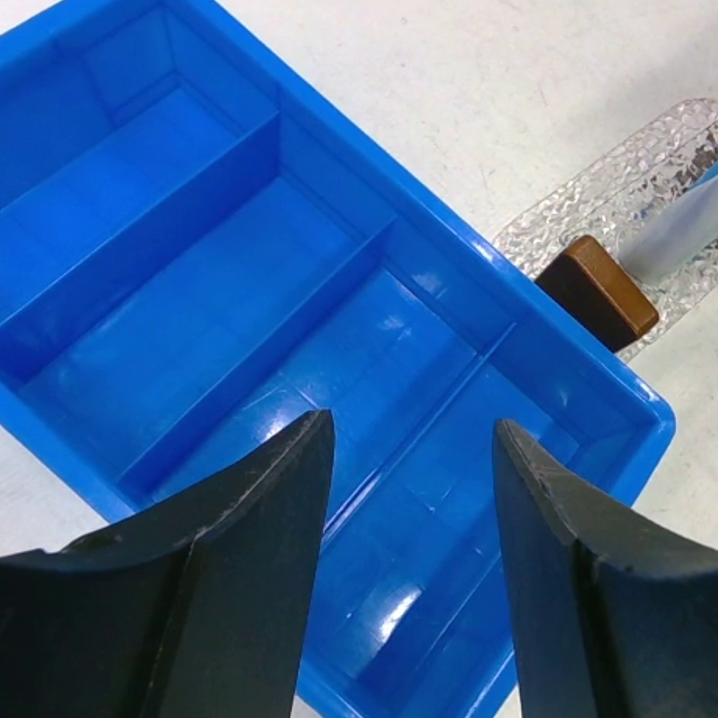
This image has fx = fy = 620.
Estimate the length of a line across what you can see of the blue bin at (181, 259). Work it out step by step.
Physical size ≈ 19.6 cm
Edge pixels: (105, 516), (409, 176)
Size in the image = sqrt((409 - 105)^2 + (516 - 176)^2) = 456 px
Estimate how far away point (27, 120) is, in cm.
29.8
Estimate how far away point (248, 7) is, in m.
0.405
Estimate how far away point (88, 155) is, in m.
0.344
